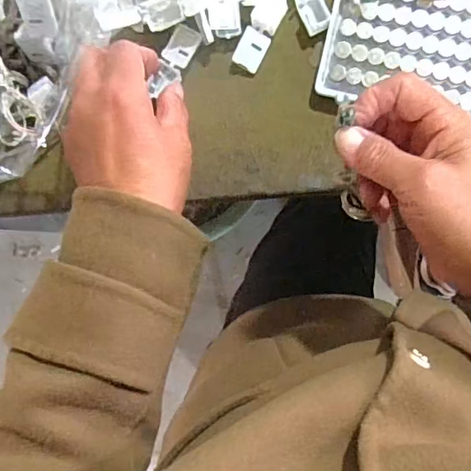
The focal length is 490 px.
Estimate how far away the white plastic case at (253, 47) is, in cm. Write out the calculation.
Opposite edges: (261, 31), (242, 70)
Actual span ~ 3.0 cm
Apparent span = sqrt((261 - 242)**2 + (70 - 31)**2) = 43 px
Depth = focal length * actual span / apparent span = 490 * 3.0 / 43 = 34.2 cm
